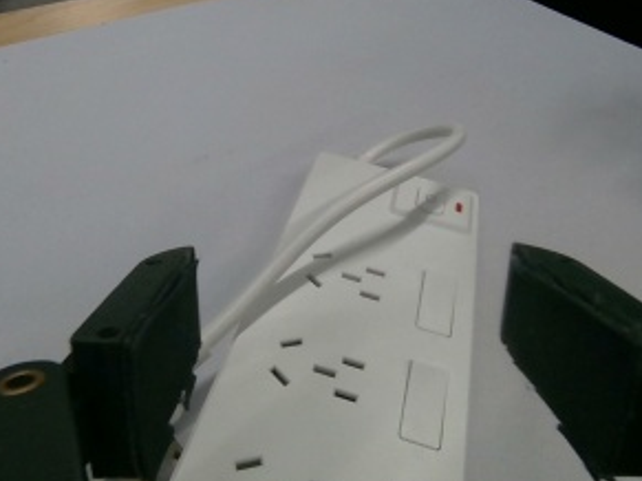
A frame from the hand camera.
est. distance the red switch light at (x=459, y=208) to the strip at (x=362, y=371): 0.10 m
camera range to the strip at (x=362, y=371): 0.17 m
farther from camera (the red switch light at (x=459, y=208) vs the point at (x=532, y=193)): The point at (x=532, y=193)
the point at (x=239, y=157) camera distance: 0.27 m
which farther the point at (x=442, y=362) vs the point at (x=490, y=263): The point at (x=490, y=263)
